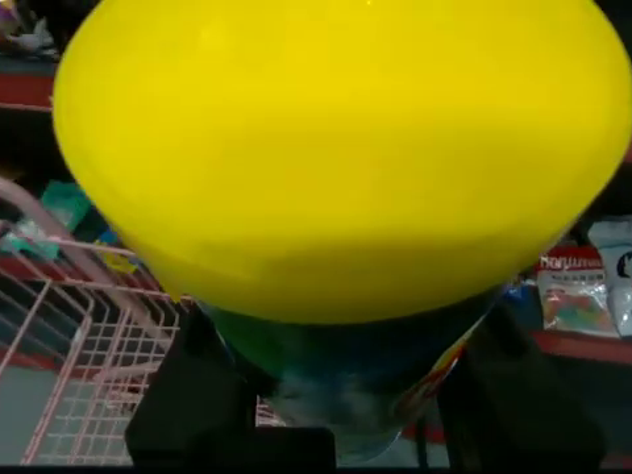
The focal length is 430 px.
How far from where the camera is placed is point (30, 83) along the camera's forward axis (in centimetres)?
53.8

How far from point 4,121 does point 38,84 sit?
517 mm

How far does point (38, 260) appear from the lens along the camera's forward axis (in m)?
0.86

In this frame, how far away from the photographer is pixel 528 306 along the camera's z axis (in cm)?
76.9

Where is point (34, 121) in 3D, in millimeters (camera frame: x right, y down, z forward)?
(-612, -250, 909)

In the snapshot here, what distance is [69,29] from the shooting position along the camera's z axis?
1.774ft

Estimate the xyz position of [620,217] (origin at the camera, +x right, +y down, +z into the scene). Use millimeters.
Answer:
(618, -38, 869)

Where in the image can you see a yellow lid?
(345, 158)

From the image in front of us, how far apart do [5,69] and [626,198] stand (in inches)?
43.61

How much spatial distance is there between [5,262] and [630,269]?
1219 millimetres

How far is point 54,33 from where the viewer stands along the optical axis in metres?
0.54

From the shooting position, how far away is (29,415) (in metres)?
1.11

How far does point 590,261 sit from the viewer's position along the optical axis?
782 millimetres

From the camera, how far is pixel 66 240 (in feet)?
1.94
